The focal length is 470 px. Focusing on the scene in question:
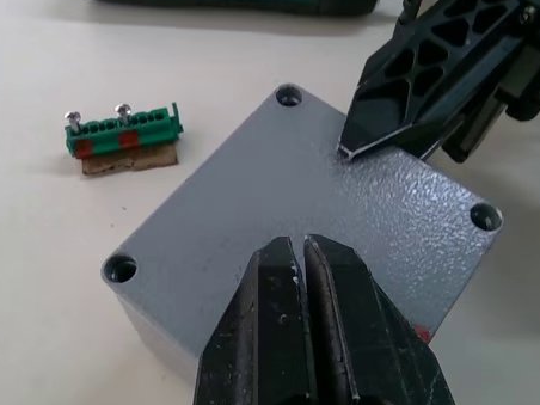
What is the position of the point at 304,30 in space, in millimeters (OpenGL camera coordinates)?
(19, 96, -266)

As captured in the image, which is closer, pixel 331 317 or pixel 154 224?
pixel 331 317

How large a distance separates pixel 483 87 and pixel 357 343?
0.099 m

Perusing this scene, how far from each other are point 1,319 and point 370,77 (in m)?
0.151

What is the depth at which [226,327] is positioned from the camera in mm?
70

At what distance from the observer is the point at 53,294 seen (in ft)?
0.565

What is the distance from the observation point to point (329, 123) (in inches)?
5.15

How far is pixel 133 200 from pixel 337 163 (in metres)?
0.105

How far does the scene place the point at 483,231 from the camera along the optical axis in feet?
0.379

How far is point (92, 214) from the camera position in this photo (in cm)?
19.3

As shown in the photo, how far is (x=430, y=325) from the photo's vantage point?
100 millimetres

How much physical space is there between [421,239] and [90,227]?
0.437 ft

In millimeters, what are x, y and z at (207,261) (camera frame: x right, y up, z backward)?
(-15, -14, -109)

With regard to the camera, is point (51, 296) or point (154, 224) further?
point (51, 296)

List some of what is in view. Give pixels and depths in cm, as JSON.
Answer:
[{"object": "grey lid", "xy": [227, 206], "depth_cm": 11.4}]

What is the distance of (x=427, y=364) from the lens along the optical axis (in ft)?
0.210

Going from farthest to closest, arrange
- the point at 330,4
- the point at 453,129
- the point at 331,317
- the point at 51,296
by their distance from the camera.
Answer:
the point at 330,4 > the point at 51,296 > the point at 453,129 > the point at 331,317

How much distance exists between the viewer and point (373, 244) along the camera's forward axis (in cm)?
11.4
